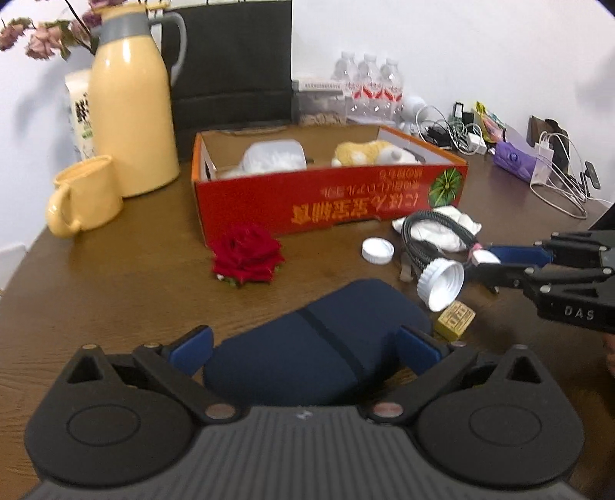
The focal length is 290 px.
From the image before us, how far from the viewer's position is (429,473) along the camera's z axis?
0.125ft

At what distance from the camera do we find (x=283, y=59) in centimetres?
45.5

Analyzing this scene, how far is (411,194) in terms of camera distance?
1.018ft

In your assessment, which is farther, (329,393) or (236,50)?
(236,50)

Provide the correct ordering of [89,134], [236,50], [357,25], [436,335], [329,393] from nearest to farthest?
[329,393] < [436,335] < [89,134] < [236,50] < [357,25]

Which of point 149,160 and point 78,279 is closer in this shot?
point 78,279

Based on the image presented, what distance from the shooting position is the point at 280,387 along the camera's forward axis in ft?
0.409

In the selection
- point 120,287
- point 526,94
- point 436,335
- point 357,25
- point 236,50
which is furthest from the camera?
point 526,94

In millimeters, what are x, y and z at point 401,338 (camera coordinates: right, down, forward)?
(46, 39, 128)

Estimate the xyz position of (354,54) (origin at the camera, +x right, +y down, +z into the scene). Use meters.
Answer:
(0.117, -0.483, 0.555)

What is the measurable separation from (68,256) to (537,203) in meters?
0.774

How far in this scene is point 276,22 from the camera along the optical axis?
0.406m

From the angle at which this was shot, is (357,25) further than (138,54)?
Yes

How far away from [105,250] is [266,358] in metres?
0.251

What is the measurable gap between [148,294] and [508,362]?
0.247 metres

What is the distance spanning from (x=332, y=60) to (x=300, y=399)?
28.18 inches

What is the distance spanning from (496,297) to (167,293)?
0.954 feet

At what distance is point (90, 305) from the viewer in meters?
0.201

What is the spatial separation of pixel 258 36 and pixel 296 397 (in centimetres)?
57.1

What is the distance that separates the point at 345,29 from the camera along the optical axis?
0.534 meters

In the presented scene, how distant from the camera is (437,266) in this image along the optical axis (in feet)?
0.643

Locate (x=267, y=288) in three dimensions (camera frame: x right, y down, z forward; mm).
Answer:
(-30, 25, 228)

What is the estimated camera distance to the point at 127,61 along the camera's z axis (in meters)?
0.274
